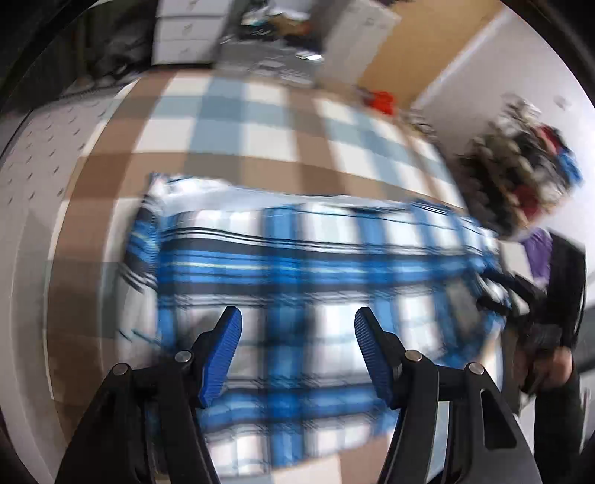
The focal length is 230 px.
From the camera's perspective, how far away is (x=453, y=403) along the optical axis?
5.8cm

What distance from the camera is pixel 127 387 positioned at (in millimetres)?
54

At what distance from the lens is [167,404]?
5.0 centimetres

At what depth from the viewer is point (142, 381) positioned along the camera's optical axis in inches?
2.43

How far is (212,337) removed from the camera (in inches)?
3.57

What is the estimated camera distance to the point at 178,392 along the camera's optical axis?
0.056 metres

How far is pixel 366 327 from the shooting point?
104 millimetres

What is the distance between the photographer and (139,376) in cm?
6.3

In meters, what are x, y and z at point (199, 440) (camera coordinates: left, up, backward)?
(0.026, -0.050, -0.043)

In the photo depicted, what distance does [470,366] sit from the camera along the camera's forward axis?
63 mm

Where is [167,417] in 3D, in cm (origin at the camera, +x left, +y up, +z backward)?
(3.6, -4.6, -4.6)

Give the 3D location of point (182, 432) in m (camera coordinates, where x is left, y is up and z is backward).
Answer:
(0.030, -0.047, -0.042)
